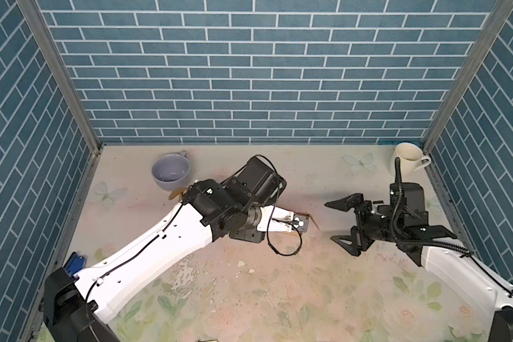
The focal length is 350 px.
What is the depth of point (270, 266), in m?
0.945
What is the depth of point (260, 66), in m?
1.034
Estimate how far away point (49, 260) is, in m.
0.999
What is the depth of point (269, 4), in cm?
89.9
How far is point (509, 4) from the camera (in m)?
0.881
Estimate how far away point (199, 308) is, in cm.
87.0
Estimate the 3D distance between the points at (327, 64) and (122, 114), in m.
0.686
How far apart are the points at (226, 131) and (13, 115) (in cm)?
63.4
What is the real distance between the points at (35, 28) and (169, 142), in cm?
52.7
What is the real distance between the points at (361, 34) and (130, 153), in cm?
84.2
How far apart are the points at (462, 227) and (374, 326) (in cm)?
47.5
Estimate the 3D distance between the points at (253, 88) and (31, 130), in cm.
63.6
